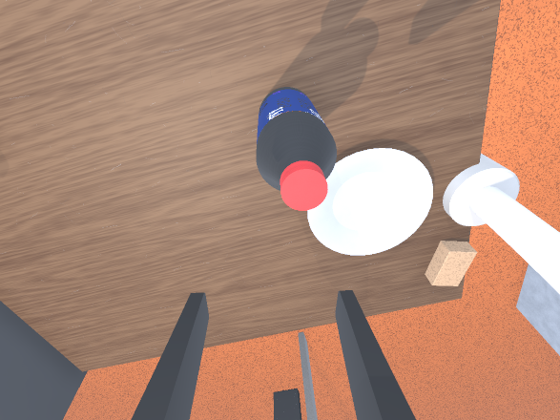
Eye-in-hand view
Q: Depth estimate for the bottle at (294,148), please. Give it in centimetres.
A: 20.0 centimeters.
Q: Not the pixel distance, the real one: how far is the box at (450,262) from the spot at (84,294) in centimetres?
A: 58.1 centimeters.
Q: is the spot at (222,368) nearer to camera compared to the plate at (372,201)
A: No.
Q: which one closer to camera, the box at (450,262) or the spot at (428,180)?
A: The spot at (428,180).
